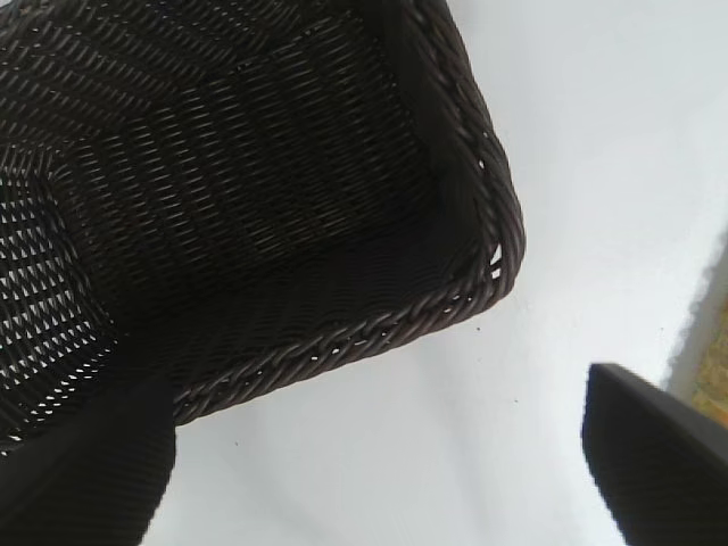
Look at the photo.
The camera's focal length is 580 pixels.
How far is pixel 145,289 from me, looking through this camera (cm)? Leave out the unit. 32.5
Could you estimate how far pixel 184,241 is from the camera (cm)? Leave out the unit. 32.6
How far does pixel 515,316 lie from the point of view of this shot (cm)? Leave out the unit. 30.5
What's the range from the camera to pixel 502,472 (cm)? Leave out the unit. 31.0
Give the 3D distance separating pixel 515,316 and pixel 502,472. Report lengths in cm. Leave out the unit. 8.3
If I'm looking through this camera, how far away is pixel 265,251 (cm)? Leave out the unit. 31.6
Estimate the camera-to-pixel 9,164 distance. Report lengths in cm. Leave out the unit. 28.7
